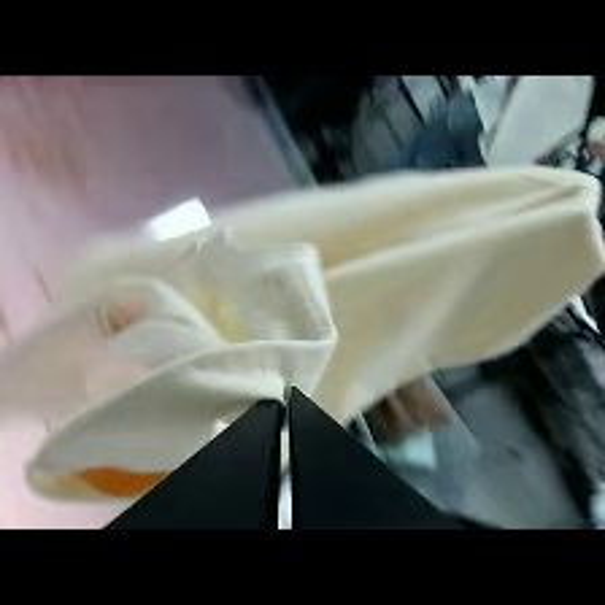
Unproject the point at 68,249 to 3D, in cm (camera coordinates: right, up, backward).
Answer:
(-22.2, 6.6, -67.6)

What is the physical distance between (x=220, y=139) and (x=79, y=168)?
1.016ft

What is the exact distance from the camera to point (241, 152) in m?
1.030

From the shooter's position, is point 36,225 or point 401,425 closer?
point 36,225

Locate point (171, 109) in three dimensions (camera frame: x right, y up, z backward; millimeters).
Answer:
(-157, 290, -924)

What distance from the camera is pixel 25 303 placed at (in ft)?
1.991

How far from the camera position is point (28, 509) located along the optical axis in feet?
1.795

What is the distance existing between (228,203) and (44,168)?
11.77 inches

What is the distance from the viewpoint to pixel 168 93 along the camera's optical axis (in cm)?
93.4

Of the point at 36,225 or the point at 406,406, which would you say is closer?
the point at 36,225

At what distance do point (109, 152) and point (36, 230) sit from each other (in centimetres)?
17.8

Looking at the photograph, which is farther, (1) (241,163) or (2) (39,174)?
(1) (241,163)

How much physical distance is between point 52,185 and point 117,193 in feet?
0.289

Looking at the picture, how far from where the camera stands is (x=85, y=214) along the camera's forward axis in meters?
0.714

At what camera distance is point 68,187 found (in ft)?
2.340

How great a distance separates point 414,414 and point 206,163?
1.583 ft

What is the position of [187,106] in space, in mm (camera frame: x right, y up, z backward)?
(-140, 306, -962)

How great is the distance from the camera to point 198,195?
2.917ft

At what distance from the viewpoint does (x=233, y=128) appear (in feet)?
3.407

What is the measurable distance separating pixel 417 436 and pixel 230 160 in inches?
20.18

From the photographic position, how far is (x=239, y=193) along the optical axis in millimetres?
970
